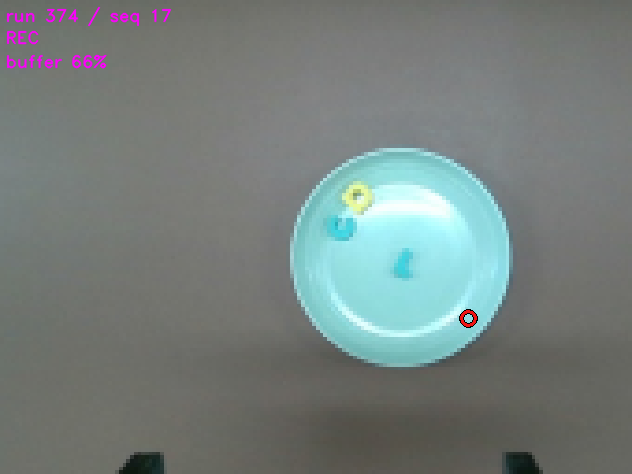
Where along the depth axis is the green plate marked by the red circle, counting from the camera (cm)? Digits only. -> 52.2
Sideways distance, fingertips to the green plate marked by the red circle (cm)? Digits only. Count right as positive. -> 9.9
